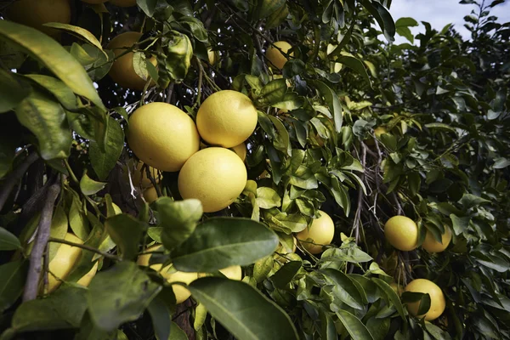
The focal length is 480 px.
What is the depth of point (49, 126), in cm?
58.1
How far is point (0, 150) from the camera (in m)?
0.616
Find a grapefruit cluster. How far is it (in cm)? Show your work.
Location: (185, 153)
Opposite edges: (131, 148), (245, 146)
Size in the image = sqrt((245 - 131)^2 + (148 - 146)^2) = 114 px
Real size: about 18.9 cm
Depth = focal length * real size / size in the image = 480 * 18.9 / 114 = 79.6 cm
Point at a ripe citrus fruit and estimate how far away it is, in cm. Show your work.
Location: (162, 136)
Opposite edges: (130, 116), (192, 154)
Size in the image = sqrt((192 - 130)^2 + (154 - 116)^2) = 73 px
Real size: about 11.8 cm
Depth = focal length * real size / size in the image = 480 * 11.8 / 73 = 77.6 cm
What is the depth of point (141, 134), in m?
0.772
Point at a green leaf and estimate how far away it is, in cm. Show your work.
Location: (224, 245)
Opposite edges: (172, 256), (275, 234)
Size in the image = sqrt((275 - 172)^2 + (256 - 234)^2) = 105 px
Real size: about 12.4 cm
Depth = focal length * real size / size in the image = 480 * 12.4 / 105 = 56.7 cm
